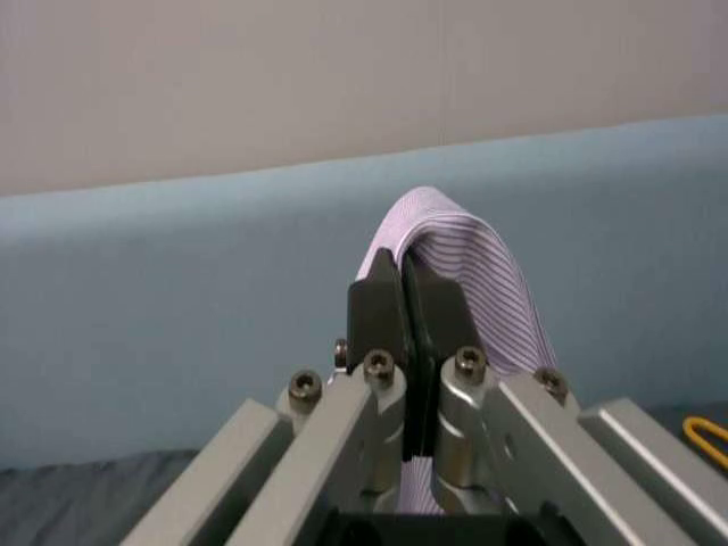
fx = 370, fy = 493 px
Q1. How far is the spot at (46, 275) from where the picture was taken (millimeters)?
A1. 586 mm.

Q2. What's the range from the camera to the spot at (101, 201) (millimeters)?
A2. 590 mm, roughly.

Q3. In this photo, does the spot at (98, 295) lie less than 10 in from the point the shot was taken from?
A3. No

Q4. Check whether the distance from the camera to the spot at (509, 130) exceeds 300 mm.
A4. Yes

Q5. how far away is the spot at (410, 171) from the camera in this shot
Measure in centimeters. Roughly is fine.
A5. Roughly 59 cm from the viewpoint.

